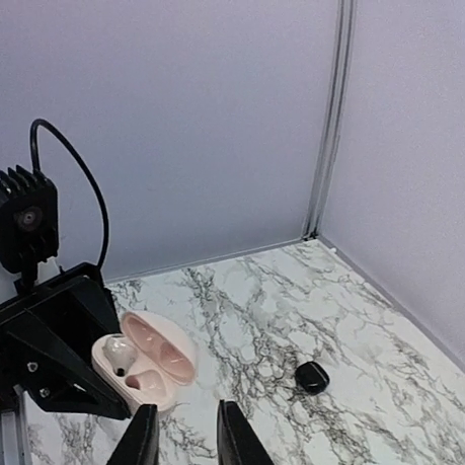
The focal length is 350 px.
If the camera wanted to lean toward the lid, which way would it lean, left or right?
left

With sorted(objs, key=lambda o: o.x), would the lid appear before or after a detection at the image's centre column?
before

